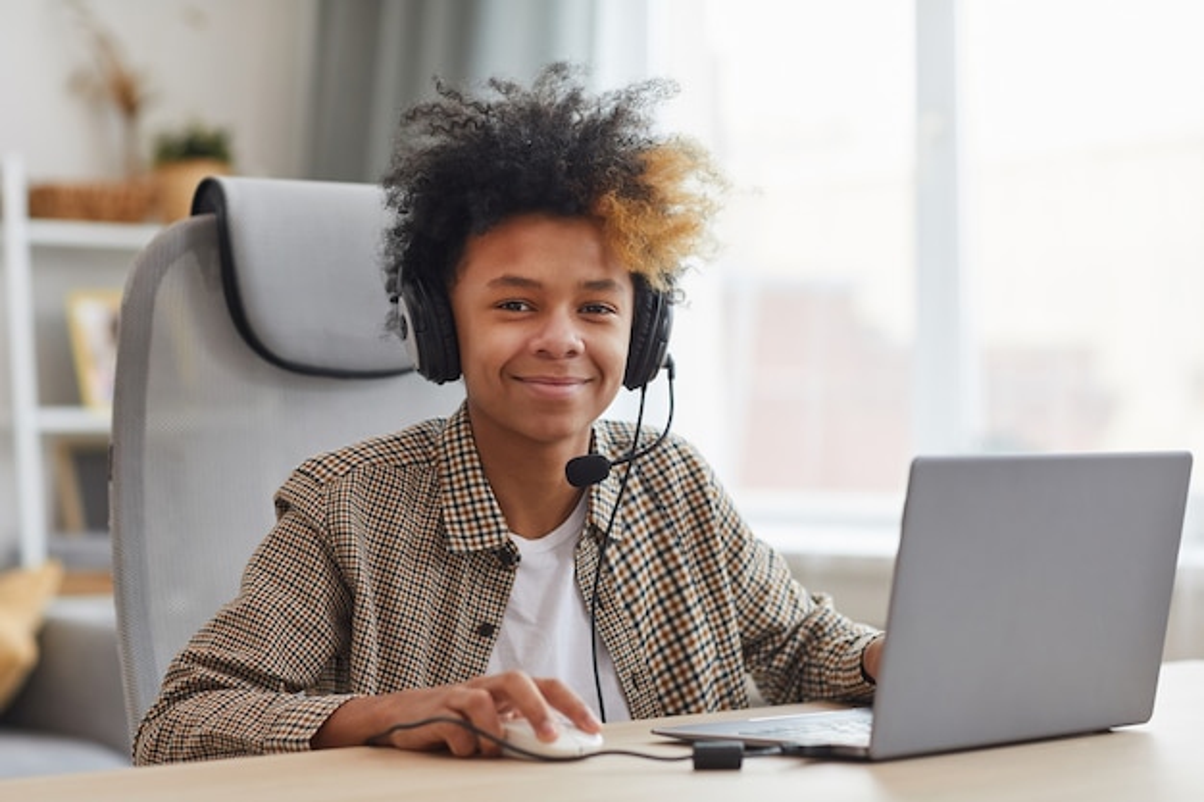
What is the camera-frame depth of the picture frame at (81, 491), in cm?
321.3
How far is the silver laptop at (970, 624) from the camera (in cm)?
101.3
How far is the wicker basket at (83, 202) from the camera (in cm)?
305.9
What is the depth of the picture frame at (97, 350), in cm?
312.9
